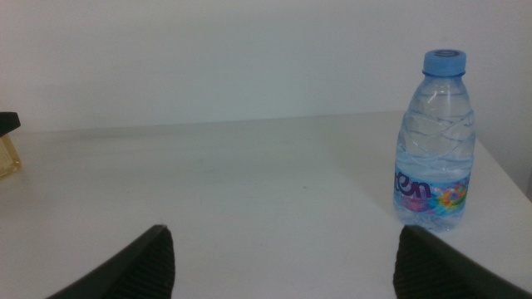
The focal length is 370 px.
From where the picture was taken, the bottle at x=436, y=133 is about 312 millimeters away.
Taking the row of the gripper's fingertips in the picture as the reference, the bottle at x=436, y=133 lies above it.
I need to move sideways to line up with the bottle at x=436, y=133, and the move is 135 millimeters to the right.
